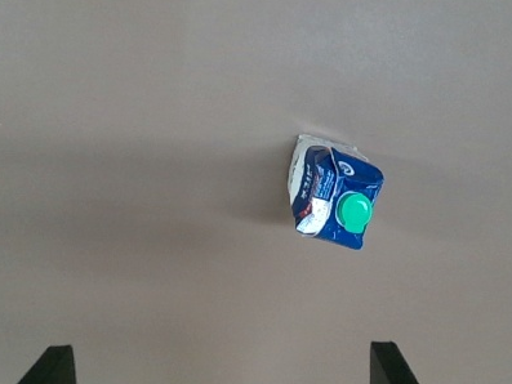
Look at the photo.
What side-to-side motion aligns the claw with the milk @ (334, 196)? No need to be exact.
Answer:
83 mm right, roughly.
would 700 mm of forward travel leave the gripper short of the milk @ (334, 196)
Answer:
no
